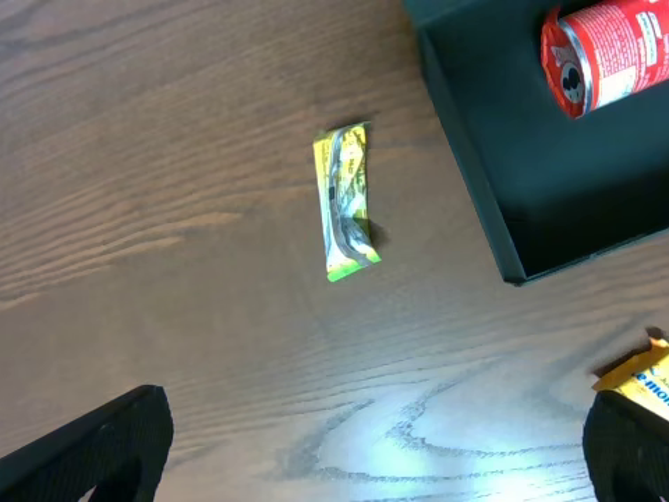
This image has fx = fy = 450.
distance from the surface at x=223, y=219 to the surface at x=627, y=417: 369 mm
closer one (the surface at x=403, y=35, the surface at x=14, y=445): the surface at x=403, y=35
line length the surface at x=403, y=35 to the surface at x=577, y=352: 291 mm
range to the surface at x=223, y=219: 409 mm
viewer distance to the surface at x=538, y=156: 340 mm
farther from camera (the surface at x=166, y=384 vs the surface at x=577, y=352): the surface at x=166, y=384
